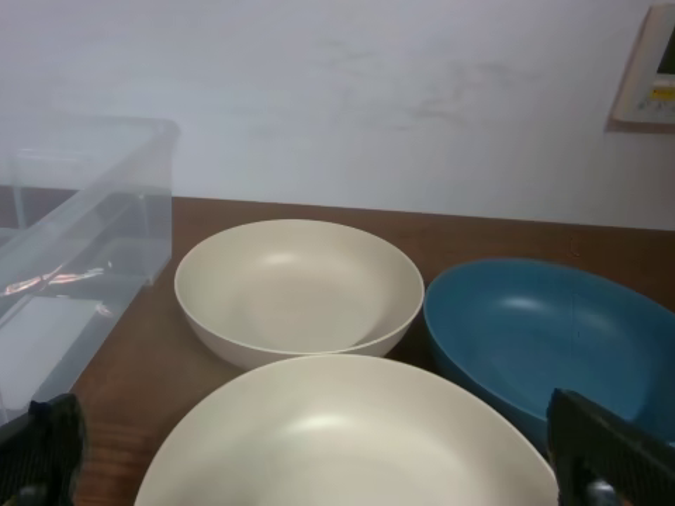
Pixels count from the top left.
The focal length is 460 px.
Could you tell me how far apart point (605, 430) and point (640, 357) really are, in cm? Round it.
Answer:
roughly 36cm
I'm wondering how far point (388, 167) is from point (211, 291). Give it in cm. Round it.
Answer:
I get 31cm.
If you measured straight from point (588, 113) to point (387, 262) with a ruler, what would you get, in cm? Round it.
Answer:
~34cm
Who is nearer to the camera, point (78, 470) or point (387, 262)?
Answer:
Point (78, 470) is closer.
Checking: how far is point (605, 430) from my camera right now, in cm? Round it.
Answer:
I'd say 8cm.
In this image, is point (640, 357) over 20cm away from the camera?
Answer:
Yes
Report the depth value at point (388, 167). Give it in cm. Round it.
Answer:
60cm from the camera.
